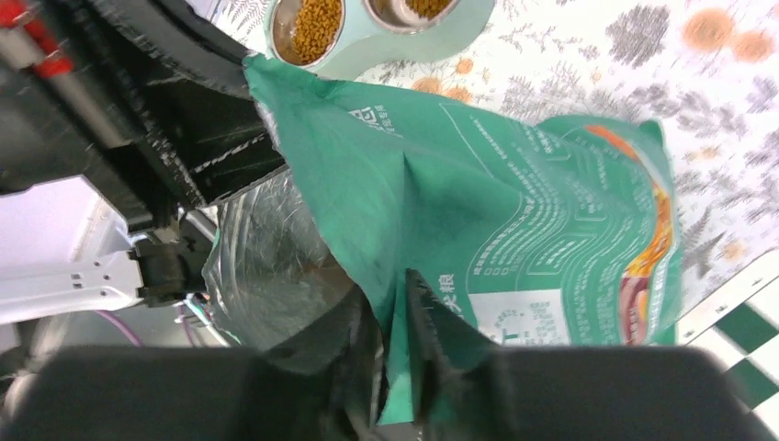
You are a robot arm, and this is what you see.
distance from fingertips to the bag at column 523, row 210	6 cm.
